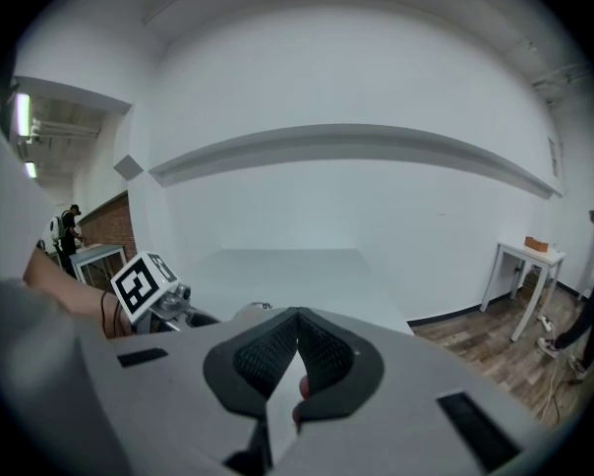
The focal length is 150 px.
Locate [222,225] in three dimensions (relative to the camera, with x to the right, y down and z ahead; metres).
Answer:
(-0.594, -0.097, 1.115)

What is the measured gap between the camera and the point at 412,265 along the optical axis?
95.8cm

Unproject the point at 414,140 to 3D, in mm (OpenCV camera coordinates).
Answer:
(814, -673, 755)

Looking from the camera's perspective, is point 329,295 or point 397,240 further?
point 397,240

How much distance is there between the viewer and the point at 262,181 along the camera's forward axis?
98.2 centimetres

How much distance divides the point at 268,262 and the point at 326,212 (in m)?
0.481

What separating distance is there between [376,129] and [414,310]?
1.440 metres

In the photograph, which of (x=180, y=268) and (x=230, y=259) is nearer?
(x=230, y=259)

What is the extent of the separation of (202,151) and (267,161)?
20.69 inches

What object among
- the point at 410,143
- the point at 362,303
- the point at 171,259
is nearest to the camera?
the point at 362,303

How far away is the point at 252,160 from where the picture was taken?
3.145ft

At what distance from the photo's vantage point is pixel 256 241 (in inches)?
42.91

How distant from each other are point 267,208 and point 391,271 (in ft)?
3.347

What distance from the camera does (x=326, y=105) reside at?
26.95 inches

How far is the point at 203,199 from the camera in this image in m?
1.097

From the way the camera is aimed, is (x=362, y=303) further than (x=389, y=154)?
No

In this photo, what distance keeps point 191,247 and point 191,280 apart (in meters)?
0.762

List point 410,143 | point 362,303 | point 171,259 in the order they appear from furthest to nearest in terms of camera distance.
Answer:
point 171,259 > point 410,143 > point 362,303

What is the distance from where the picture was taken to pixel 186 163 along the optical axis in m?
1.051

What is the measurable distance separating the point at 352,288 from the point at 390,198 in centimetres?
70.3

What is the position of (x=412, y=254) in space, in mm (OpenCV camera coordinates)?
(855, 123, 941)

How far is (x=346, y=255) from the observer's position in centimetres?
87.7

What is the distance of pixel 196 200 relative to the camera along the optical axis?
1112mm
